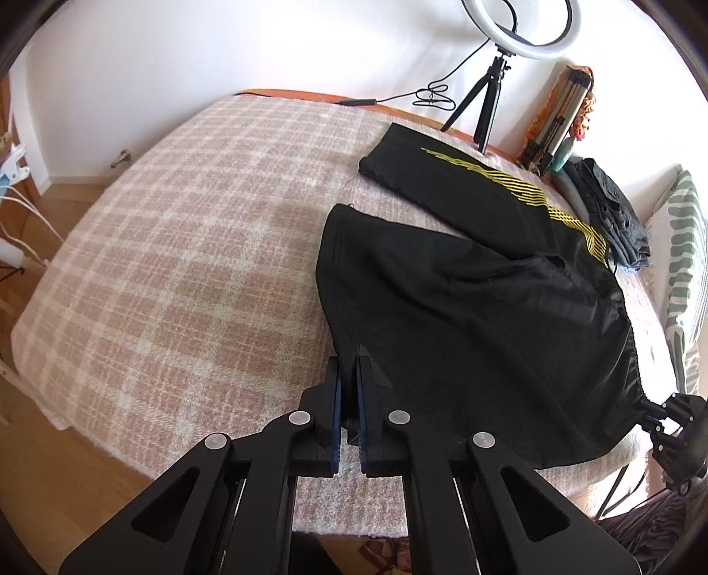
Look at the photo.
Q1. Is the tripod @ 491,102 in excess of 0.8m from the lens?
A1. No

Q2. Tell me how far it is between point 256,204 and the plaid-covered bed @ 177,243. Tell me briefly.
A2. Looks like 0.078m.

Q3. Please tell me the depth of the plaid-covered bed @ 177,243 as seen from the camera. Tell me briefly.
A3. It's roughly 0.185m from the lens.

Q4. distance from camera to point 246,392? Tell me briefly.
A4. Roughly 0.138m from the viewpoint.

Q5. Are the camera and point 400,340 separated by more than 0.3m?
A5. No

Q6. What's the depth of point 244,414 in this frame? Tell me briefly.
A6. It's roughly 0.131m from the lens.

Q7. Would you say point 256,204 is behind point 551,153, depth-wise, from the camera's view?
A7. No

